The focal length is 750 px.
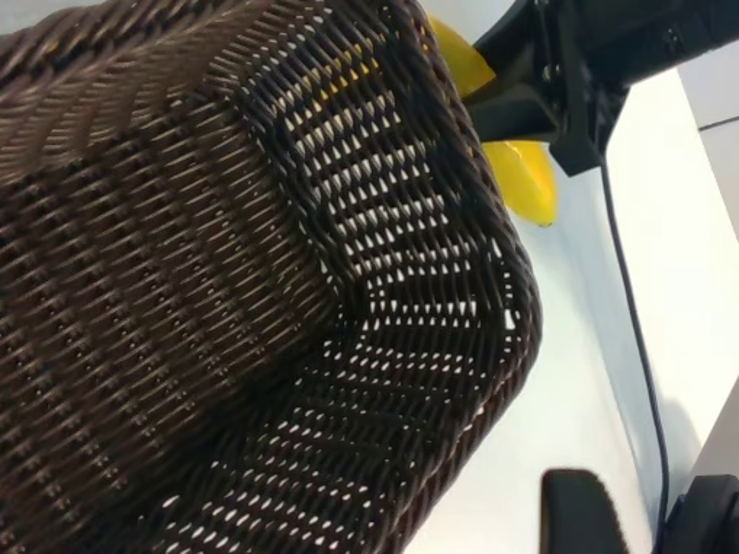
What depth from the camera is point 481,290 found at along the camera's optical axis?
283 millimetres

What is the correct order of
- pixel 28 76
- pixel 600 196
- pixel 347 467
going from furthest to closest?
pixel 600 196 > pixel 347 467 > pixel 28 76

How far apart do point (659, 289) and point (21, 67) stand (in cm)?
53.9

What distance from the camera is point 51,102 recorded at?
0.652 ft

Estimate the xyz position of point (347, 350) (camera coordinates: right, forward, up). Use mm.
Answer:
(-9, 298, -29)

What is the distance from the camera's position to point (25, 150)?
0.219 metres

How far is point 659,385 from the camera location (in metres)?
0.589

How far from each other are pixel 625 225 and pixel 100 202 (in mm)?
427

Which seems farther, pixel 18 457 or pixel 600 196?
pixel 600 196

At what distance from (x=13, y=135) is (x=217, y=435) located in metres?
0.121

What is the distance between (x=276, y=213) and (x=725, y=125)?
570 mm

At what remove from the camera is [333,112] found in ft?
0.917

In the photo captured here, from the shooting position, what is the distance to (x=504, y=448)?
416 millimetres

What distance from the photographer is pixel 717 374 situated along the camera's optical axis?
0.693m

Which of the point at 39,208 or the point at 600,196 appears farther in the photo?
the point at 600,196

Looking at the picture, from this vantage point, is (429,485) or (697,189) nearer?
(429,485)

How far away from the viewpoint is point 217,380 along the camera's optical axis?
0.275 m

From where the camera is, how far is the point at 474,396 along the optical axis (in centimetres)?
26.4

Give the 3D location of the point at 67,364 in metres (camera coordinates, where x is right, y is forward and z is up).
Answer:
(-0.093, 0.238, -0.027)

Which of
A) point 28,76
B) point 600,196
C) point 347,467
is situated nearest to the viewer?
point 28,76

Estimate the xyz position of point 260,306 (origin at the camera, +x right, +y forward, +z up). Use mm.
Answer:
(-42, 292, -11)

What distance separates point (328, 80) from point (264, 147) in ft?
0.133

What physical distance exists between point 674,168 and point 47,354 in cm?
58.0
